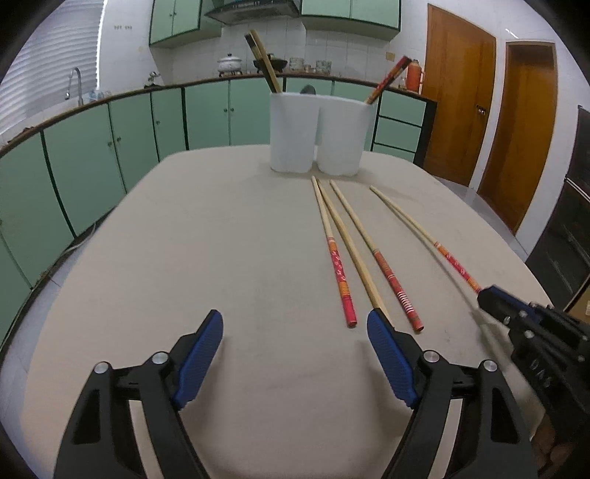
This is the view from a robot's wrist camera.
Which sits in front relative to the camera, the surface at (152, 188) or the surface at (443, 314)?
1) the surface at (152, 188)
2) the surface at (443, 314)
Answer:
2
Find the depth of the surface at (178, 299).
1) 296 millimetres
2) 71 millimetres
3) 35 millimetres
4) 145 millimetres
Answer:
4
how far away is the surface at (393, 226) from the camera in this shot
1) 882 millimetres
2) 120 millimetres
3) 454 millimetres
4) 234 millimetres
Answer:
4
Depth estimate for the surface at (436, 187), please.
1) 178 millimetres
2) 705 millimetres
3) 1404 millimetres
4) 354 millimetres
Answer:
4
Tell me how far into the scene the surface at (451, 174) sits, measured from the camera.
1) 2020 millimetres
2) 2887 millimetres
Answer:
1
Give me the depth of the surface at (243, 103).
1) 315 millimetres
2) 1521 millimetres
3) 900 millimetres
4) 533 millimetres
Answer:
2
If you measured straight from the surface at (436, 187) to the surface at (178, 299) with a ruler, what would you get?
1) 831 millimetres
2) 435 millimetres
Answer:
2
